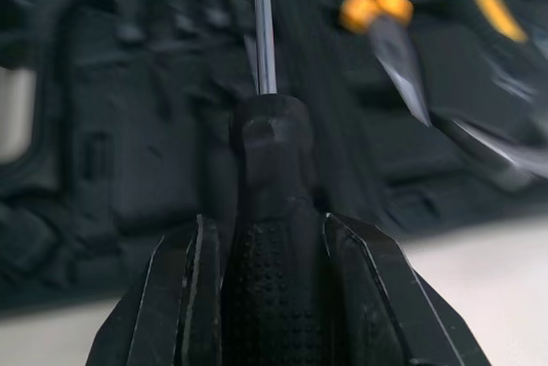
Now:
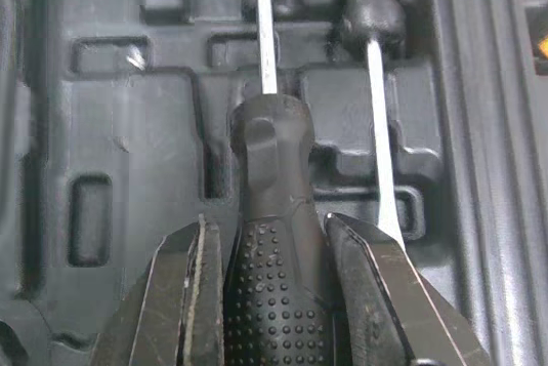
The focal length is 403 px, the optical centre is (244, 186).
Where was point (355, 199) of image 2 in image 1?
hidden
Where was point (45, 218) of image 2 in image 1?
[70, 158]
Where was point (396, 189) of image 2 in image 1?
hidden
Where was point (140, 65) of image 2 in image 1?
[123, 74]
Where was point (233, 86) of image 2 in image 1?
[177, 72]
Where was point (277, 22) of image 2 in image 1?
[200, 39]
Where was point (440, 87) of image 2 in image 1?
[292, 50]
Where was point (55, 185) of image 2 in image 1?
[76, 140]
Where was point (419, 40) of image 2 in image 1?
[280, 32]
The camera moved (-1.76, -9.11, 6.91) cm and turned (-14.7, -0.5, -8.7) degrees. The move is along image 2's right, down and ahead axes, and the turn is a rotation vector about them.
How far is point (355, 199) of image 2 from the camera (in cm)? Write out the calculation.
Same point in image 1: hidden, so can't triangulate
Depth ~ 12.8 cm
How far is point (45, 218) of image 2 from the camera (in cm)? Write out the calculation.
Same point in image 1: (70, 158)
Lens distortion: small
Without the rotation = (70, 158) rotated by (14.7, 0.5, 8.7) degrees = (78, 22)
Shift in y = 22 - 218 = -196 px
Pixels from centre = 22 - 186 = -164 px
Depth = (focal length * move down - pixels from centre * move ahead) / shift = (403 * (-9.11) - (-164) * 6.91) / (-196) = (-3671.33 - (-1133.24)) / (-196) = -2538.09 / (-196) = 12.9 cm
